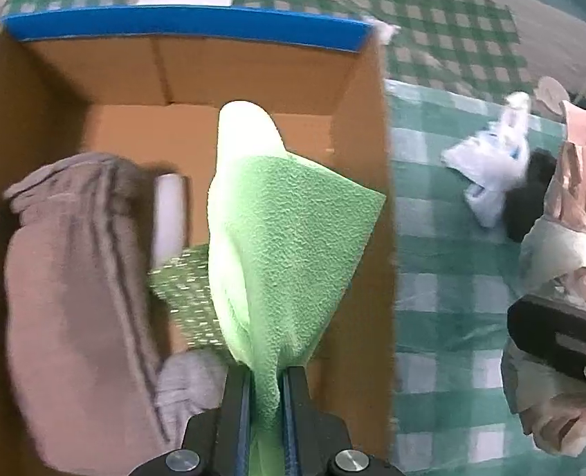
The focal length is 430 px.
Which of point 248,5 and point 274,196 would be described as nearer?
point 274,196

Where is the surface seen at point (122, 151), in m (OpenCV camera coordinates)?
(-0.124, -0.065, 0.290)

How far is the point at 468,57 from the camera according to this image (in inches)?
30.95

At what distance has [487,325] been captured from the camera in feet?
0.99

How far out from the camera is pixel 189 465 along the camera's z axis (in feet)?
0.24

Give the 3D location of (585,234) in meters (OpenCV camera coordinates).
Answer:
(0.094, -0.003, 0.112)

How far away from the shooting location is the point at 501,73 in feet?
2.57

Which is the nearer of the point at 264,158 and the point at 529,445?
the point at 264,158

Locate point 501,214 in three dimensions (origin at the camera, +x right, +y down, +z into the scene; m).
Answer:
(0.176, -0.022, 0.327)

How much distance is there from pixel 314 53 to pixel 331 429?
21.6 centimetres

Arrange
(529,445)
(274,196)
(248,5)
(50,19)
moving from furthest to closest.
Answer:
(248,5)
(529,445)
(50,19)
(274,196)

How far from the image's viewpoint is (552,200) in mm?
125

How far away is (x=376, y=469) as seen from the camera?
0.07m

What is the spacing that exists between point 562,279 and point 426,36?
2.697 ft

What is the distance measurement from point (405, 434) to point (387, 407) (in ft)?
0.43

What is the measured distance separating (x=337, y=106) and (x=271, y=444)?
242 millimetres

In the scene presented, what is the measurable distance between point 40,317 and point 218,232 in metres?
0.15

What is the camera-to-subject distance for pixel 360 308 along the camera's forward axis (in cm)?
21.9

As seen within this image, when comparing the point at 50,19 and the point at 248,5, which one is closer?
the point at 50,19

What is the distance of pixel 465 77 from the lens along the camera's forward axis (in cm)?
77.3

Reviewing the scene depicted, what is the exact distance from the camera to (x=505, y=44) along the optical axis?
79.8 centimetres

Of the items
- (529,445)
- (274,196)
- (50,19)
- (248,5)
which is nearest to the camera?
(274,196)

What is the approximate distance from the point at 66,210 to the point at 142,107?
12.1cm
